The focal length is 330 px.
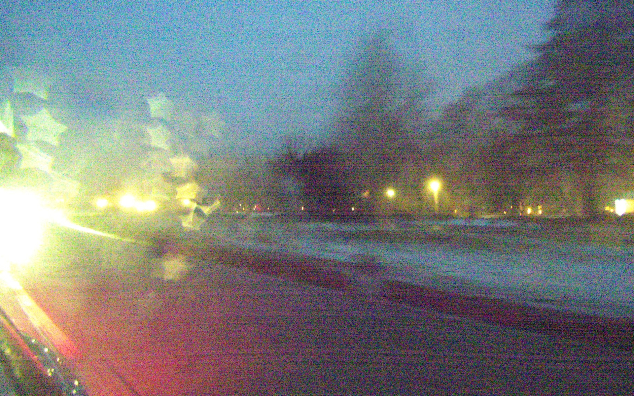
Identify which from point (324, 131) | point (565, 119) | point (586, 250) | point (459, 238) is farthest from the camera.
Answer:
point (565, 119)

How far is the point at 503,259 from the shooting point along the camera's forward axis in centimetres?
855

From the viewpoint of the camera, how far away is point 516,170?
3202 cm

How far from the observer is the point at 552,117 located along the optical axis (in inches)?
848

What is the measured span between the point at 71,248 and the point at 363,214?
30.7 meters

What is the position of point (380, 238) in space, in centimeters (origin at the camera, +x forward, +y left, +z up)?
(1389, -288, -171)

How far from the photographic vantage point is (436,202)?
59385 millimetres

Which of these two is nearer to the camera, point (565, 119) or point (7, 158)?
point (565, 119)

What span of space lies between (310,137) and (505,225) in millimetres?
30291

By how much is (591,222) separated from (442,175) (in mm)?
16699

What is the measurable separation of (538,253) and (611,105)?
73.1 feet

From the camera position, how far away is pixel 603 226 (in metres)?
21.2

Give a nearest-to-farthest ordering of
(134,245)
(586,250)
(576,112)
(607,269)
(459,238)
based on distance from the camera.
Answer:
(607,269) → (586,250) → (134,245) → (459,238) → (576,112)

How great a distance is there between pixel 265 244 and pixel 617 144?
2672 cm

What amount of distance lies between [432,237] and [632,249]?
22.1ft

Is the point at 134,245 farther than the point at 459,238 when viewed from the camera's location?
No

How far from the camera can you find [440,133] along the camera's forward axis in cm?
1496

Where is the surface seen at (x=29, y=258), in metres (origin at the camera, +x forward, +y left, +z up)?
(9.05, 7.76, -1.66)

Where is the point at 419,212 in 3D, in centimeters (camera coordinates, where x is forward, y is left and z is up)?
(3156, -1029, -142)

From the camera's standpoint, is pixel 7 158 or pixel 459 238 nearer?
pixel 459 238

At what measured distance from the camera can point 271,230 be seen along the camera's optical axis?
1732 centimetres

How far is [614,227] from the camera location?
68.1 ft

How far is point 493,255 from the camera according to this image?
9.49 metres
